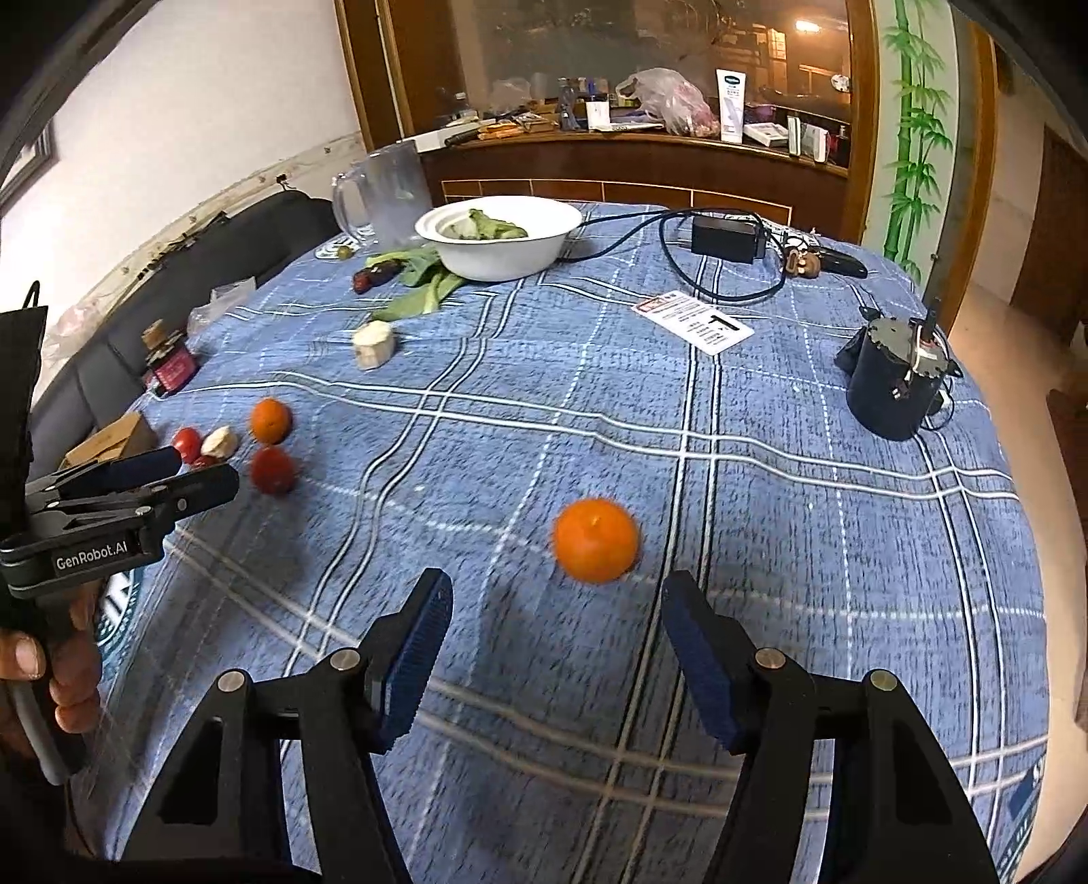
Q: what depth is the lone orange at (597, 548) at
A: About 6.0 inches.
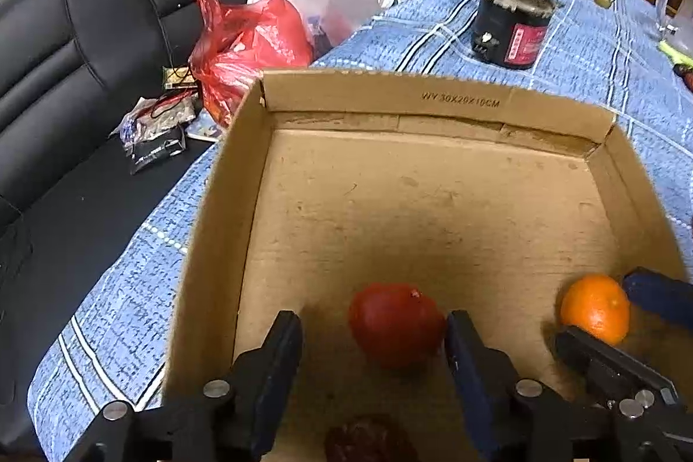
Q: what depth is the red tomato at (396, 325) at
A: About 4.3 inches.
